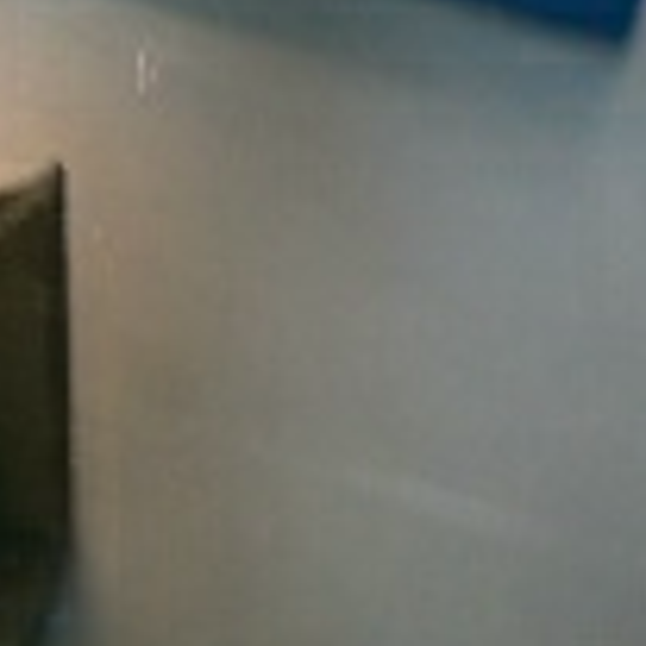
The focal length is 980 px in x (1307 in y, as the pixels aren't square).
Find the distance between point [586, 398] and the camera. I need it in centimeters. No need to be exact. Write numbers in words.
Twenty-three centimetres.

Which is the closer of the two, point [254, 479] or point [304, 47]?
Point [254, 479].

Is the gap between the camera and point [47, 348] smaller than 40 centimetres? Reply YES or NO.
YES.

